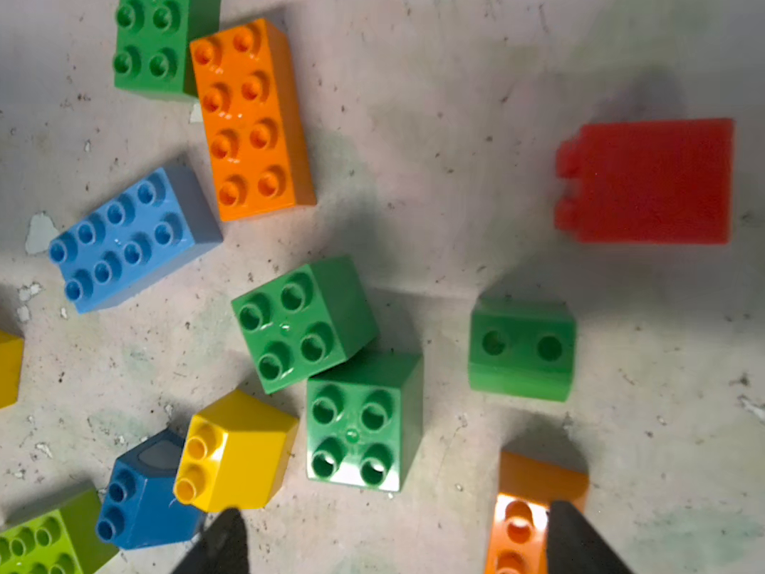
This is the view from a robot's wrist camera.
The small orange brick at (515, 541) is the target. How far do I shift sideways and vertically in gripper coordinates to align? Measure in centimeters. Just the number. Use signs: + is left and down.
[-4, 5]
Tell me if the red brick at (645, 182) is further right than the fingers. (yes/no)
Yes.
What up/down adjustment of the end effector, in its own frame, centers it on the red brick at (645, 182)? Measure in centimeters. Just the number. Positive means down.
-4
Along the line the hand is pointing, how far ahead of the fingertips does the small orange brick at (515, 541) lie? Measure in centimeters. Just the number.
3
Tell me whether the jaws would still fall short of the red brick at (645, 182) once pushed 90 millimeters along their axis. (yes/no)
No.
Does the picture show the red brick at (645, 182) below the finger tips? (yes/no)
No.
